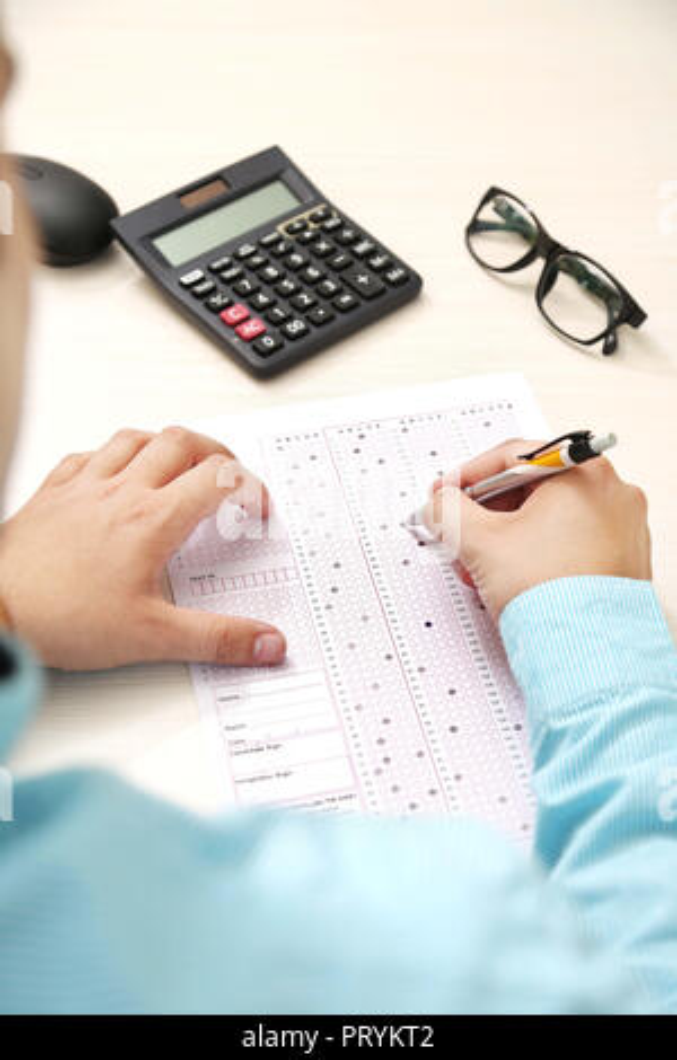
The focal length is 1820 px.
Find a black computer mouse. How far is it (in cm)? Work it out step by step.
Position in the image: (66, 210)
Edges: (30, 156), (95, 255)
Apparent span = sqrt((95 - 30)^2 + (255 - 156)^2) = 118 px
Actual span ≈ 7.3 cm
Distance from the camera = focal length * actual span / apparent span = 1820 * 7.3 / 118 = 112.6 cm
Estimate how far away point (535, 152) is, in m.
1.230
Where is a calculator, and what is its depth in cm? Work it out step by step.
Position in the image: (265, 262)
Edges: (118, 217), (409, 301)
Apparent span = sqrt((409 - 118)^2 + (301 - 217)^2) = 303 px
Actual span ≈ 18.6 cm
Distance from the camera = focal length * actual span / apparent span = 1820 * 18.6 / 303 = 111.7 cm
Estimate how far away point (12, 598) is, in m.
0.957
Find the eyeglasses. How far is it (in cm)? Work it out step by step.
Position in the image: (560, 276)
Edges: (477, 208), (637, 325)
Apparent span = sqrt((637 - 477)^2 + (325 - 208)^2) = 198 px
Actual span ≈ 12.6 cm
Distance from the camera = focal length * actual span / apparent span = 1820 * 12.6 / 198 = 115.8 cm
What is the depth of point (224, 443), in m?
1.048
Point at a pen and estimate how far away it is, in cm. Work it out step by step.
Position in the image: (531, 467)
Edges: (405, 526), (612, 434)
Apparent span = sqrt((612 - 405)^2 + (526 - 434)^2) = 227 px
Actual span ≈ 12.4 cm
Distance from the camera = focal length * actual span / apparent span = 1820 * 12.4 / 227 = 99.4 cm
